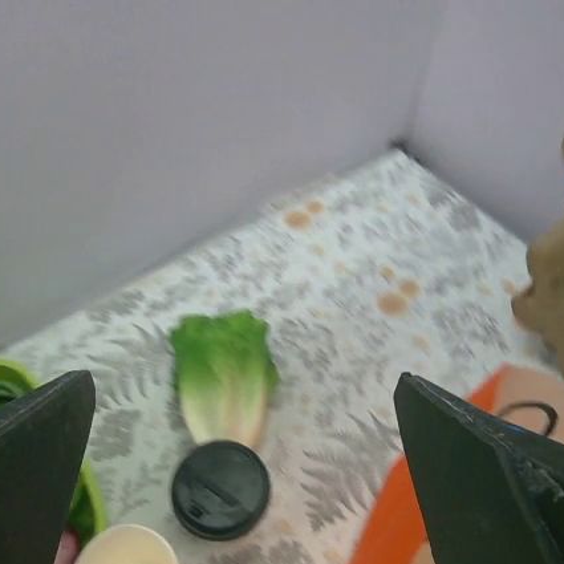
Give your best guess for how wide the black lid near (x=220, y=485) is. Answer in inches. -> Probably around 3.3 inches.
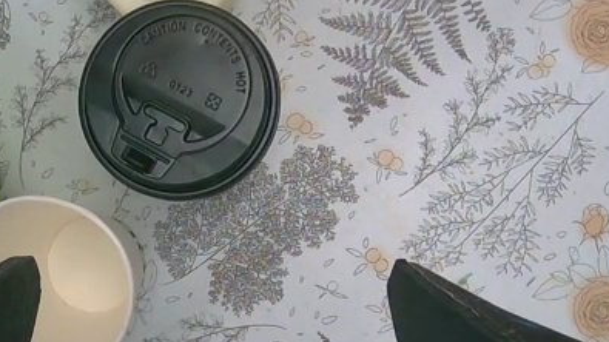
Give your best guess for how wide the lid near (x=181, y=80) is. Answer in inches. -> Probably around 3.5 inches.
